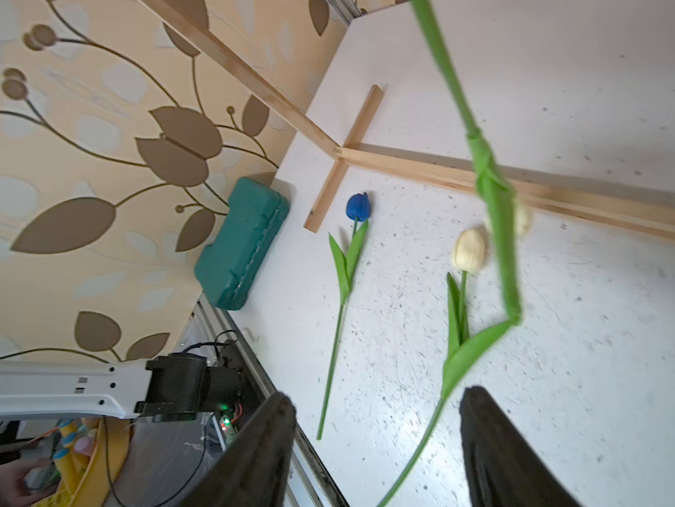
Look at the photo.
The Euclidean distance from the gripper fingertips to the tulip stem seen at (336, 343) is 34.4 cm.
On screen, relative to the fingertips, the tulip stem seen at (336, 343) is higher.
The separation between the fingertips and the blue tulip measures 37.6 cm.
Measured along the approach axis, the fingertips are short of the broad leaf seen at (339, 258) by 33.3 cm.
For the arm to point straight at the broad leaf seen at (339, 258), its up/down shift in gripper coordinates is 14.0 cm down.
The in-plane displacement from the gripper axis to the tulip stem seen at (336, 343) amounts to 5.2 cm to the left and 22.5 cm down.
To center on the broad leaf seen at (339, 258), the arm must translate left.
